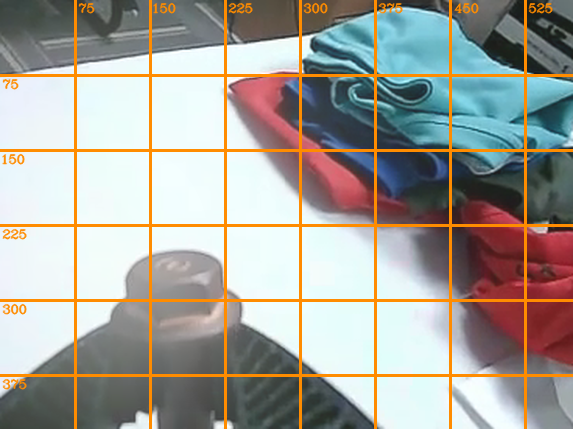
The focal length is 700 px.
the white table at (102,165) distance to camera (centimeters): 42.5
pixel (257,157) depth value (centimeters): 48.4
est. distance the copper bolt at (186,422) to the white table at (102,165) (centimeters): 32.4
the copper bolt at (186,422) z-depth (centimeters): 12.2
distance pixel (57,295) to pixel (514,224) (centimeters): 26.6
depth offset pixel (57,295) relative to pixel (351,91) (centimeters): -14.0
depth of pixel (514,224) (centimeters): 43.3
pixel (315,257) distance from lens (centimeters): 42.7
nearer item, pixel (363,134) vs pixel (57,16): pixel (363,134)
